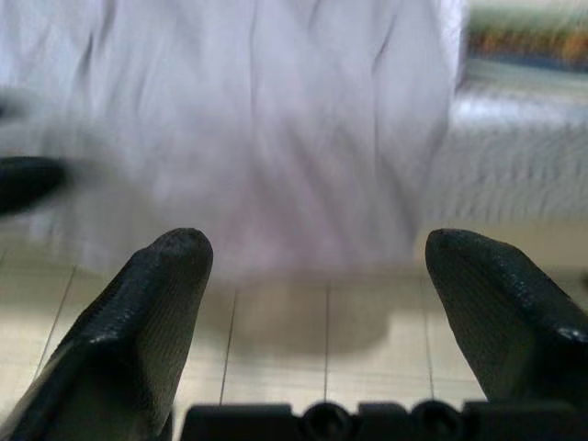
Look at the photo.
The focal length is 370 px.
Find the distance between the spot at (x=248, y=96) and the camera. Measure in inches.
About 14.8 inches
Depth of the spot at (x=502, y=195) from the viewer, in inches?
About 17.1 inches
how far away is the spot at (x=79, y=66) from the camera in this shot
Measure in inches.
About 13.3 inches
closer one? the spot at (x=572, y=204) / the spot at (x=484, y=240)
The spot at (x=484, y=240)
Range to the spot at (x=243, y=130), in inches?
About 14.8 inches
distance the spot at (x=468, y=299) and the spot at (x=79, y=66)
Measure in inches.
About 15.1 inches
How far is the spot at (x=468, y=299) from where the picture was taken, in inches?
About 3.2 inches
